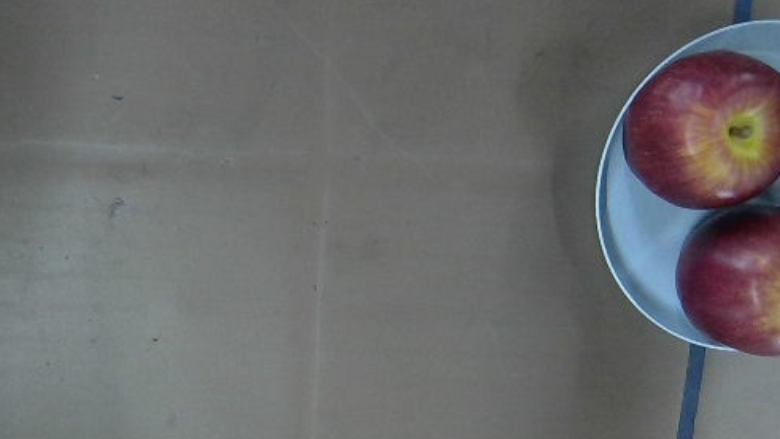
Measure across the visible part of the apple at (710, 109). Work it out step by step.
Actual span ≈ 7.7 cm
Edges: (710, 51), (710, 207)
Span in the image = 207 - 51 = 156 px
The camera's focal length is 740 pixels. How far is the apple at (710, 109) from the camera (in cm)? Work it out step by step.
Depth = focal length · actual span / span in the image = 740 · 7.7 / 156 = 36.5 cm
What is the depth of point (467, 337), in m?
0.45
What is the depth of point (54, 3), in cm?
41.1
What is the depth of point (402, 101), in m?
0.42
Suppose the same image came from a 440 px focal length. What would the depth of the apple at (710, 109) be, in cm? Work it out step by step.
Depth = focal length · actual span / span in the image = 440 · 7.7 / 156 = 21.7 cm
